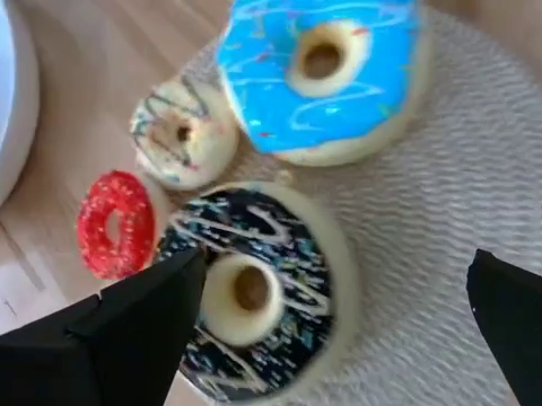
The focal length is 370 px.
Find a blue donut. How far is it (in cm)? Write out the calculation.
Pixel: (291, 120)
Endpoints: (223, 76), (409, 76)
Span in the image = 409 - 223 = 186 px
Physical span: about 6.8 cm
Depth = focal length * physical span / span in the image = 370 * 6.8 / 186 = 13.5 cm
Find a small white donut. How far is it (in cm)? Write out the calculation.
Pixel: (184, 131)
Endpoints: (158, 85), (207, 183)
Span in the image = sqrt((207 - 158)^2 + (183 - 85)^2) = 110 px
Physical span: about 4.7 cm
Depth = focal length * physical span / span in the image = 370 * 4.7 / 110 = 15.8 cm
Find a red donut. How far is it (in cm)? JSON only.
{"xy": [119, 197], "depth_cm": 14.9}
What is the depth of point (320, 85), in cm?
13.1
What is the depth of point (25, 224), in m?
0.200
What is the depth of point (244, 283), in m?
0.133
